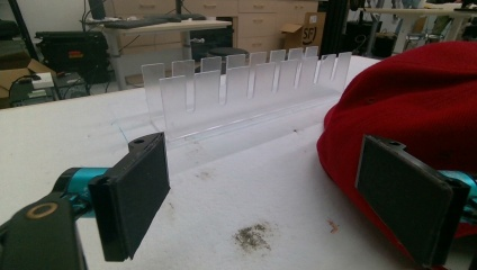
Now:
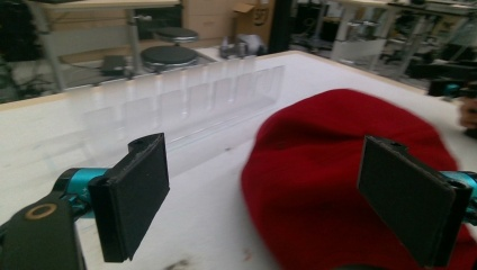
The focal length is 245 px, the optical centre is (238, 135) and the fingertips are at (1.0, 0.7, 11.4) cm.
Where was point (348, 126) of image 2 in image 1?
[465, 67]
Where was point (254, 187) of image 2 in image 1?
[342, 144]
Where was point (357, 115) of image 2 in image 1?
[475, 57]
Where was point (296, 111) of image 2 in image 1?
[390, 62]
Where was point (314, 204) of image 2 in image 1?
[430, 151]
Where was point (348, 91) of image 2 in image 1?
[452, 42]
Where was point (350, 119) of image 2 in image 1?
[467, 61]
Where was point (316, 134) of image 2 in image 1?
[421, 80]
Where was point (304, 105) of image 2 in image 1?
[399, 56]
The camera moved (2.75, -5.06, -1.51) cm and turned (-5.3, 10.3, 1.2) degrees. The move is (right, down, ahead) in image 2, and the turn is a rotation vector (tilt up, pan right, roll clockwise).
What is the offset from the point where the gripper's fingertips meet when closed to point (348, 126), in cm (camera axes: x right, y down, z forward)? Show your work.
Same point in image 1: (465, 67)
Lens distortion: small
Corrected for the turn = (465, 67) rotated by (5.3, -10.3, -1.2) degrees = (398, 49)
Disparity in y = 49 - 126 = -77 px
Pixels from centre = 49 - 135 = -86 px
Depth = (focal length * move down - pixels from centre * move ahead) / disparity = (245 * (-5.06) - (-86) * (-1.51)) / (-77) = (-1239.7 - 129.86) / (-77) = -1369.56 / (-77) = 17.8 cm
Right of the camera = (x - centre x) * depth / focal length = (348 - 238) * 17.8 / 245 = 8.0 cm
Down from the camera = (y - centre y) * depth / focal length = (126 - 135) * 17.8 / 245 = -0.7 cm
Offset = (right, down, depth) - fingertips = (8.0, -0.7, 17.8) - (1.0, 0.7, 11.4) = (7.0, -1.4, 6.4) cm
Would the fingertips close on that exact spot? no
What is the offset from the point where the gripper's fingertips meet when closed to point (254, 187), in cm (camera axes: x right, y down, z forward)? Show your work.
Same point in image 1: (342, 144)
Lens distortion: small
Corrected for the turn = (342, 144) rotated by (5.3, -10.3, -1.2) degrees = (293, 120)
Disparity in y = 120 - 187 = -67 px
Pixels from centre = 120 - 135 = -15 px
Depth = (focal length * move down - pixels from centre * move ahead) / disparity = (245 * (-5.06) - (-15) * (-1.51)) / (-67) = (-1239.7 - 22.65) / (-67) = -1262.35 / (-67) = 18.8 cm
Right of the camera = (x - centre x) * depth / focal length = (254 - 238) * 18.8 / 245 = 1.2 cm
Down from the camera = (y - centre y) * depth / focal length = (187 - 135) * 18.8 / 245 = 4.0 cm
Offset = (right, down, depth) - fingertips = (1.2, 4.0, 18.8) - (1.0, 0.7, 11.4) = (0.2, 3.3, 7.4) cm
Would the fingertips close on that exact spot? no
